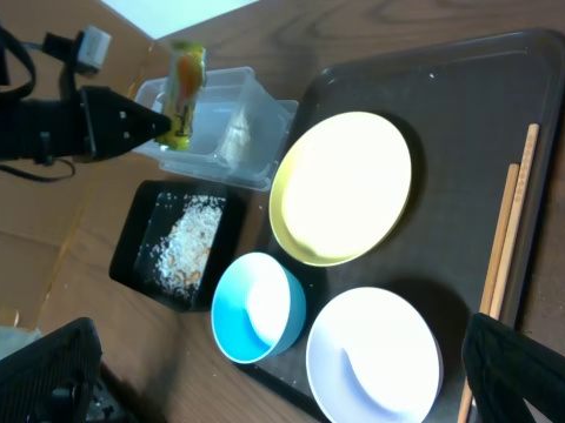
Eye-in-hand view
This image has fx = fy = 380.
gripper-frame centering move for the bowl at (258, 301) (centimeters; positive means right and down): (-2.2, +22.3)
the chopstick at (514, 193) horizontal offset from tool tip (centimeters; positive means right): +20.0
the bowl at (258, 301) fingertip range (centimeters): 37.7
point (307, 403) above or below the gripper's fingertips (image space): below
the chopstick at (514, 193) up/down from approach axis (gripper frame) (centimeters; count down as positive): +4.8
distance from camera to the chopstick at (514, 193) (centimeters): 31.8
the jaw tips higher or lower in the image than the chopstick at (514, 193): lower
